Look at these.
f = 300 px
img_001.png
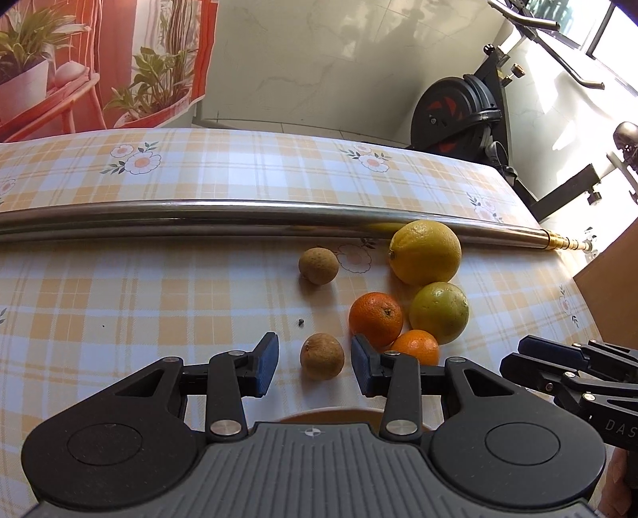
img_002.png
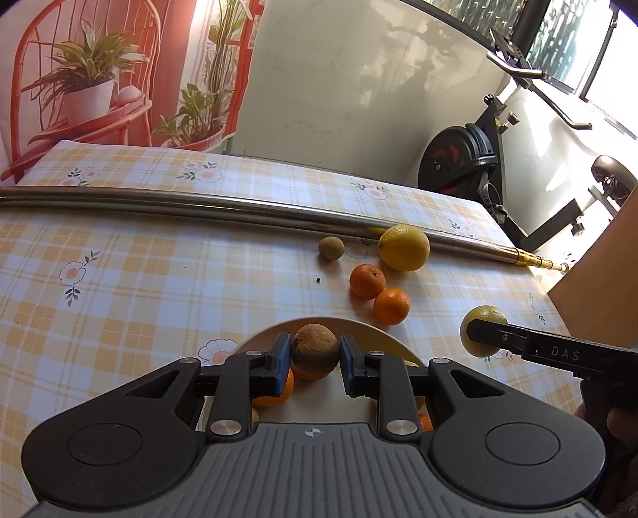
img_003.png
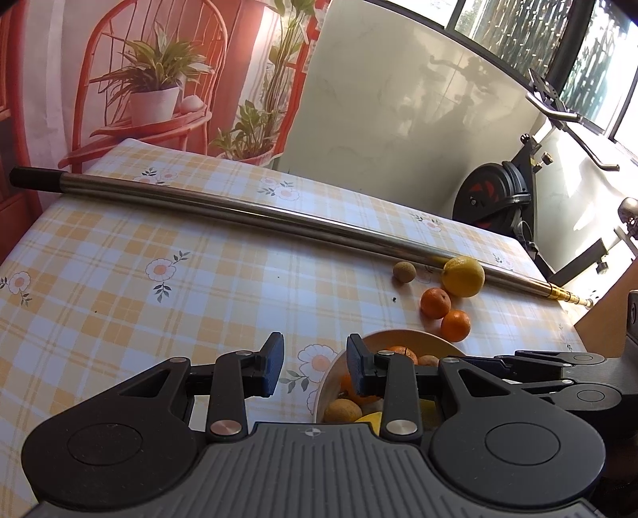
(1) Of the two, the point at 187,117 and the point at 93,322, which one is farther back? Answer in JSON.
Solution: {"value": "point at 187,117"}
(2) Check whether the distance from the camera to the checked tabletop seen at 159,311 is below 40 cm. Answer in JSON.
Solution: {"value": true}
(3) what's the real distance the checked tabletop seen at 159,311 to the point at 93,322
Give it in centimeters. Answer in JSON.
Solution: {"value_cm": 6.6}
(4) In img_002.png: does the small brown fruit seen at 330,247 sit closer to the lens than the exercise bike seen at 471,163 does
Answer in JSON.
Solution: {"value": true}
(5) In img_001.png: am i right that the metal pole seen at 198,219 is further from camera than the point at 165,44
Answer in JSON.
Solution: {"value": false}
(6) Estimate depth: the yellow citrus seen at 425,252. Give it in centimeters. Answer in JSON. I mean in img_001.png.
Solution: {"value_cm": 21.5}
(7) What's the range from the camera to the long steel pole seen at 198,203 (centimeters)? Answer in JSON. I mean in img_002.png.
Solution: {"value_cm": 31.0}
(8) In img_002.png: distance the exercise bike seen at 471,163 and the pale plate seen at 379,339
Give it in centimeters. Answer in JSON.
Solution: {"value_cm": 110.8}
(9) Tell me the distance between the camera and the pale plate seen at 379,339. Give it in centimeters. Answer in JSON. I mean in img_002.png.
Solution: {"value_cm": 25.2}
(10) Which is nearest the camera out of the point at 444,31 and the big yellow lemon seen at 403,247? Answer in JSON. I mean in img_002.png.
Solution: {"value": "big yellow lemon seen at 403,247"}
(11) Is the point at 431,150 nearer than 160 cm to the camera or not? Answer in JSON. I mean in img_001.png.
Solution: {"value": true}
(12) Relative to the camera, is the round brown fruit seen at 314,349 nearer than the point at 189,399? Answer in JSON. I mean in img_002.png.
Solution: {"value": false}
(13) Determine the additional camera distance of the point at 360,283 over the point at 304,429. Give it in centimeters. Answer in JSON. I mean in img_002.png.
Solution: {"value_cm": 23.7}
